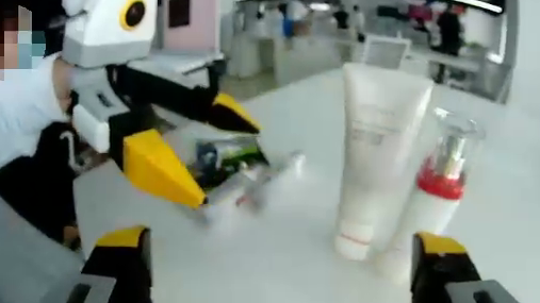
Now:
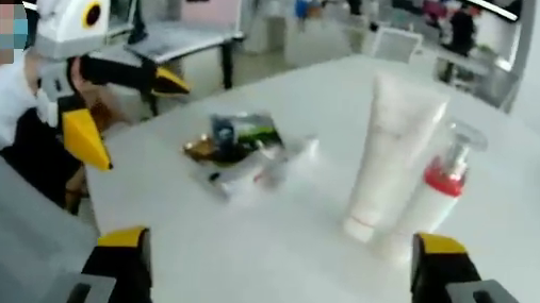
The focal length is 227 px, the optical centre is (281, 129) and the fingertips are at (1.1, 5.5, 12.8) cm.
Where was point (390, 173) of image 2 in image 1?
[377, 180]
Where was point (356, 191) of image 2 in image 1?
[342, 205]
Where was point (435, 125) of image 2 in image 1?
[420, 119]
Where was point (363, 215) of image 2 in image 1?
[354, 230]
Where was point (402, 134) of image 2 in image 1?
[384, 134]
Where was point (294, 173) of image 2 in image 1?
[279, 192]
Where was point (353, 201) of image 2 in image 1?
[341, 216]
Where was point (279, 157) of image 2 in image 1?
[262, 177]
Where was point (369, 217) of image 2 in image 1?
[361, 232]
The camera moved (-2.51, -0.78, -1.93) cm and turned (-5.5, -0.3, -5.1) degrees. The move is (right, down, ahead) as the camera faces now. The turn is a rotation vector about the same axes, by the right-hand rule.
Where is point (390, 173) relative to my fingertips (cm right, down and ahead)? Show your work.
Match in image 1: (377, 180)
Lens distortion: too large to triangulate
Depth ≈ 17.6 cm
Right of the camera ≈ 9.3 cm
Down from the camera ≈ 3.8 cm
From the fingertips = (right, down, depth) − fingertips = (9.3, 3.8, 17.6) − (1.1, 5.5, 12.8) = (8.2, -1.7, 4.8) cm
If I closed now, would that point be between the fingertips? no
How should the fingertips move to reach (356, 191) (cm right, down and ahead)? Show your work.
Match in image 1: (342, 205)
Lens distortion: too large to triangulate
Depth ≈ 21.3 cm
Right of the camera ≈ 7.5 cm
Down from the camera ≈ 6.3 cm
From the fingertips = (right, down, depth) − fingertips = (7.5, 6.3, 21.3) − (1.1, 5.5, 12.8) = (6.4, 0.8, 8.5) cm
If I closed now, would that point be between the fingertips? no
